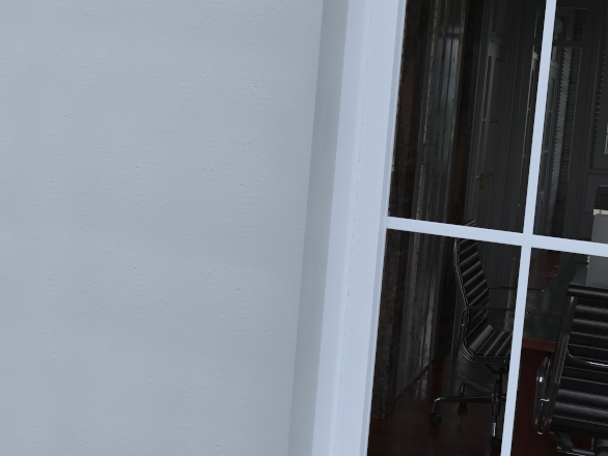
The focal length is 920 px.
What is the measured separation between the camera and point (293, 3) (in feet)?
6.15

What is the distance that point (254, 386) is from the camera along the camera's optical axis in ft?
6.57

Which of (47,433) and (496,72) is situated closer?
(47,433)

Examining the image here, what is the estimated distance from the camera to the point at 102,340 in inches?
84.2

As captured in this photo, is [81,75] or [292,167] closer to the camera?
[292,167]

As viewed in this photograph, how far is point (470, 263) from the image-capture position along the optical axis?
467cm

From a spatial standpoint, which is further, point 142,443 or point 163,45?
point 142,443

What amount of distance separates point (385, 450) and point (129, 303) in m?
2.51

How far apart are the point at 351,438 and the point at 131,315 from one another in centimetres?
60

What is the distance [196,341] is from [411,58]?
2727 mm

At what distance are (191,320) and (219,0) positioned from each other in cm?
69

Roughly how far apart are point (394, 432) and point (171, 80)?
297 cm

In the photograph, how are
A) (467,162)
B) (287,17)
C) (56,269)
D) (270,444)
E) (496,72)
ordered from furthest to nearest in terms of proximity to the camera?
1. (496,72)
2. (467,162)
3. (56,269)
4. (270,444)
5. (287,17)

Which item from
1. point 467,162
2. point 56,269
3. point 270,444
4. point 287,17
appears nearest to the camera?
point 287,17

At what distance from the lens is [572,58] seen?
34.3 ft

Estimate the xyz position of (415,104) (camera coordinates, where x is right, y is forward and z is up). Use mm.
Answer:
(553, 4515, 616)

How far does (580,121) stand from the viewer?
22.7ft

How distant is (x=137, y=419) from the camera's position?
2.13 meters

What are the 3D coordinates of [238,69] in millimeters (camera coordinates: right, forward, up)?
(-138, 1937, 333)

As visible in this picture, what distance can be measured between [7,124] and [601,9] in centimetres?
563

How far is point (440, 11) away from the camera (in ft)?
16.1

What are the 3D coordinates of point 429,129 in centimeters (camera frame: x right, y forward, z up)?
(69, 500, 54)

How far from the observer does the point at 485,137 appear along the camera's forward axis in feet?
21.2
